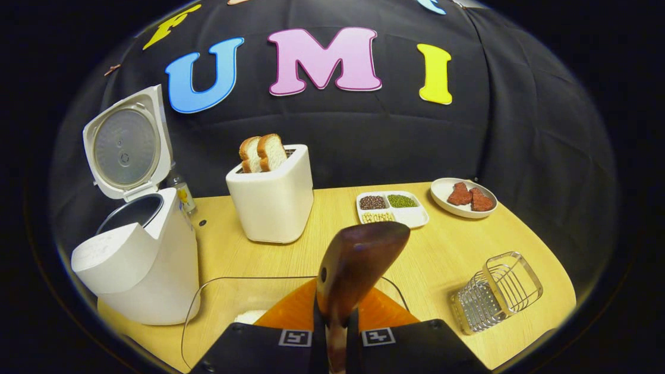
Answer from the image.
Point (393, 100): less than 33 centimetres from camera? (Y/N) N
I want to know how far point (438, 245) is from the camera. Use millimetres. 312 millimetres
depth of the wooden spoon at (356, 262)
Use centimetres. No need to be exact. 7 centimetres
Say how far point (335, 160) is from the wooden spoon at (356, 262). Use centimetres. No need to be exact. 59 centimetres
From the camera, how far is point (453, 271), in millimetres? 246 millimetres
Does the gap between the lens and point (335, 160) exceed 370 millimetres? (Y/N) Y
